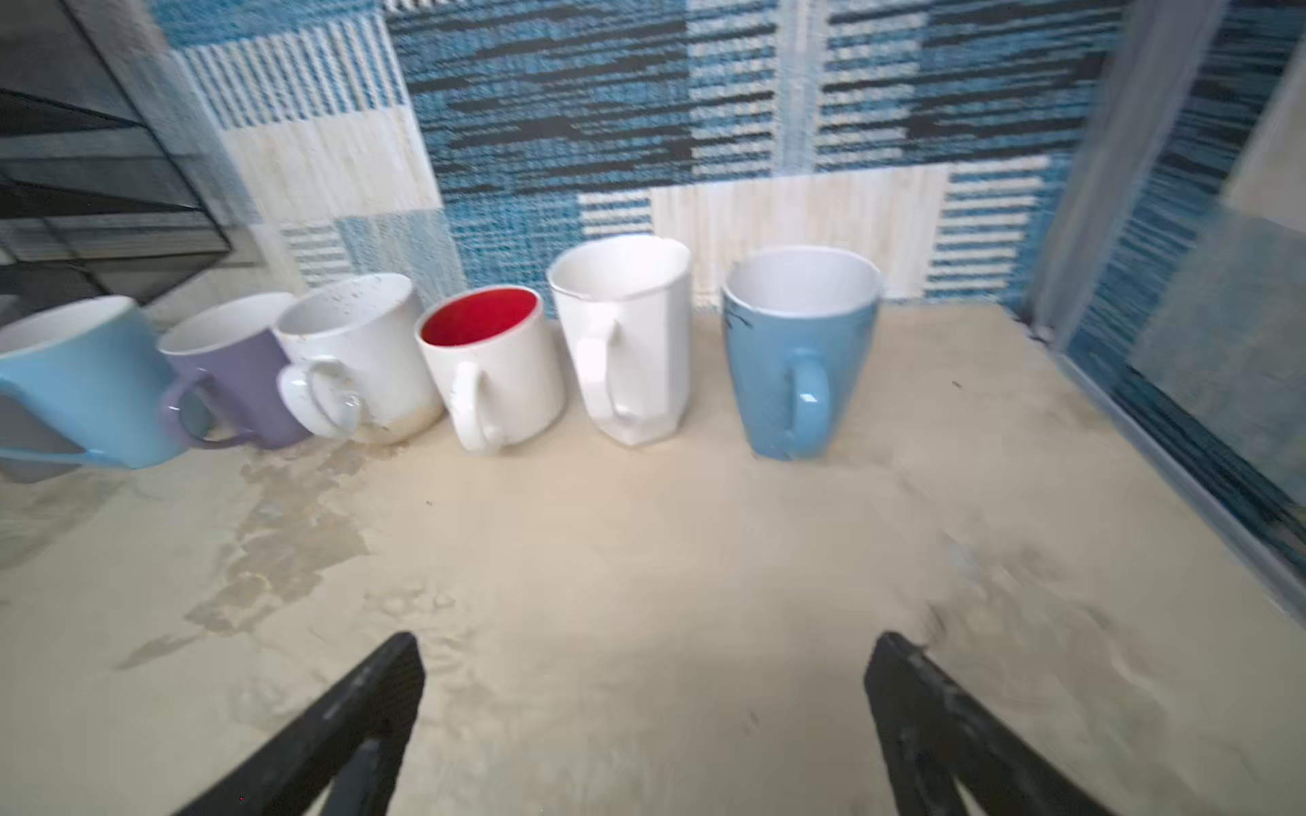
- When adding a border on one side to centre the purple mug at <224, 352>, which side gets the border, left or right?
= left
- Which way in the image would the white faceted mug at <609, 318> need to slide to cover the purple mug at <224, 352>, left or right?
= left
